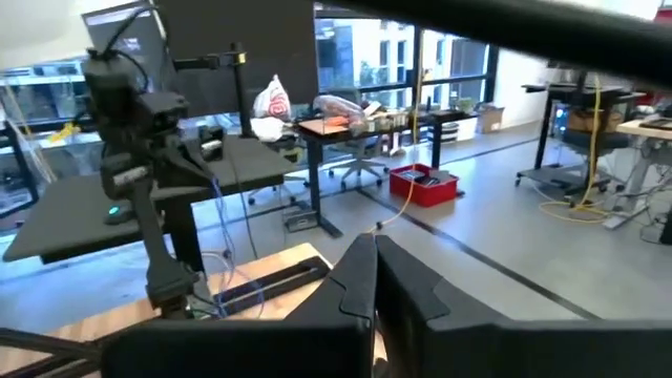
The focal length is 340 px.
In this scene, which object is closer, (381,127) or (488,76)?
(381,127)

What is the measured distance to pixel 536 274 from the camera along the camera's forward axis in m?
2.121

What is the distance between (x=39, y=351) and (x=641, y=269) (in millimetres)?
2869

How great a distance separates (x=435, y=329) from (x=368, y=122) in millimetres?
2459

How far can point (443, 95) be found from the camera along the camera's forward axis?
4.823m

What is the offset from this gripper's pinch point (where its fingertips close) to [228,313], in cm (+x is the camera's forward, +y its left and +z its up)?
(68.2, 27.8, -27.1)

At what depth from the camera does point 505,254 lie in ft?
7.653

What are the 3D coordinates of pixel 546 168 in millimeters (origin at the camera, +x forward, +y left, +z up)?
(3380, -2045, 214)

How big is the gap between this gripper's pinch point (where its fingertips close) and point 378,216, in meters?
2.818

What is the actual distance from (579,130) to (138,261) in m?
3.745

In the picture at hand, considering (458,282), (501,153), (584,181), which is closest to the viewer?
(458,282)

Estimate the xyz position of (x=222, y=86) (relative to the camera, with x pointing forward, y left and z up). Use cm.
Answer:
(312.5, 111.3, 95.4)

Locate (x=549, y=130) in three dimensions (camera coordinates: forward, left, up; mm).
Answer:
(3520, -2164, 618)

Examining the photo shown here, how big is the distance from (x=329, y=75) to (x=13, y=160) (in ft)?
9.438

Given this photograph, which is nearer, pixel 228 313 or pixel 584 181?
pixel 228 313

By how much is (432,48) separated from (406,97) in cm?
76.8

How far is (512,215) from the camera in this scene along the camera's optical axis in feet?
9.266

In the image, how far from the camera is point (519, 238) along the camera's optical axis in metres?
2.505

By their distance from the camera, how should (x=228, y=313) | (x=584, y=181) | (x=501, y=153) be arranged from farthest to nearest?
(x=501, y=153) → (x=584, y=181) → (x=228, y=313)

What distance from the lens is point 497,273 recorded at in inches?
84.56

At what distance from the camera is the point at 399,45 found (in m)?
4.164

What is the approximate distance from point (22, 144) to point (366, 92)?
3.246m

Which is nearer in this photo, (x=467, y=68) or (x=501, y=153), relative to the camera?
(x=501, y=153)

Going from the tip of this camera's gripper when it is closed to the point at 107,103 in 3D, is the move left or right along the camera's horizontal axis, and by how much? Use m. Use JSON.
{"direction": "left", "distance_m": 0.321}

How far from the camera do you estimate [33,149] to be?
2.598m

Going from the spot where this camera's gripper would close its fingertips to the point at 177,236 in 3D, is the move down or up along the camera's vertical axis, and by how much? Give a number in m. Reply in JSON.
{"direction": "down", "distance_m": 0.122}

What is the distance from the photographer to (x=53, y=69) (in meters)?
2.582
